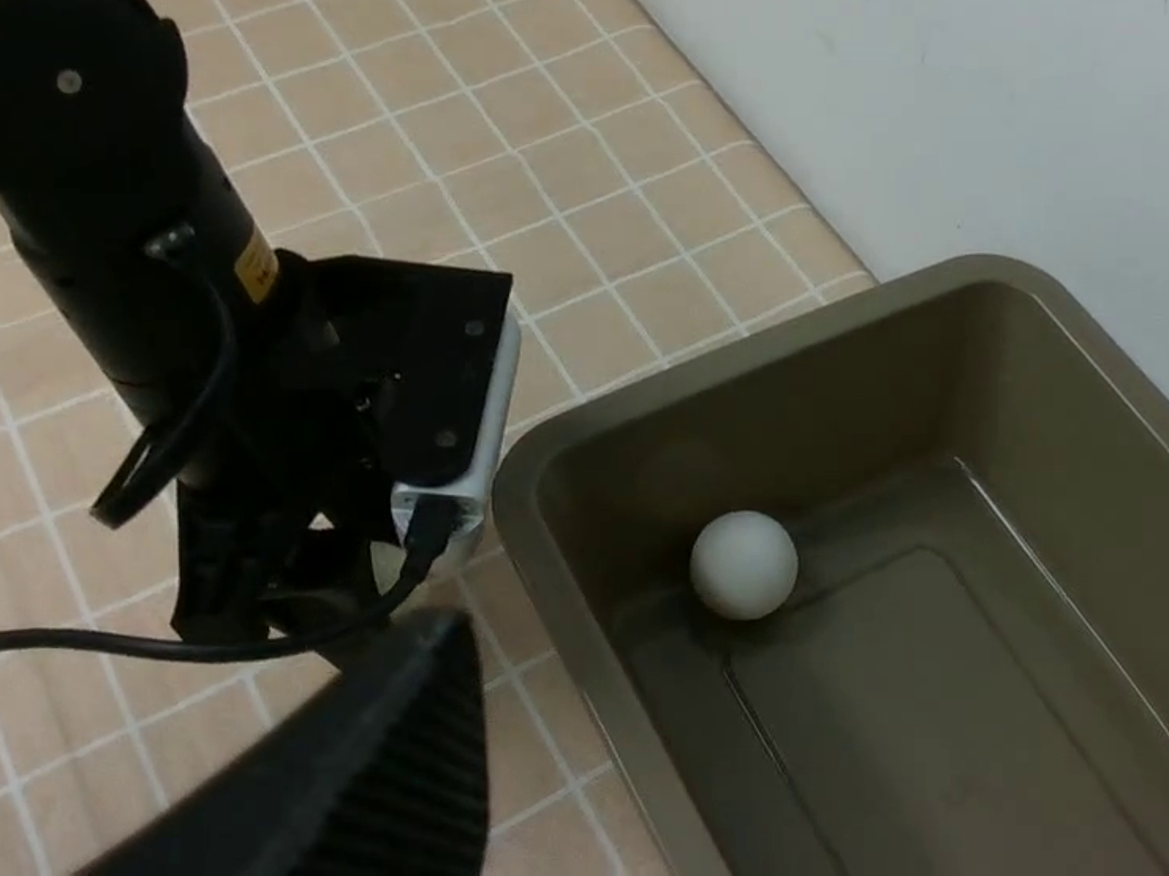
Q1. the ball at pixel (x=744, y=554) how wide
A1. roughly 38 millimetres

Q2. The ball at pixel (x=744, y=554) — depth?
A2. roughly 518 millimetres

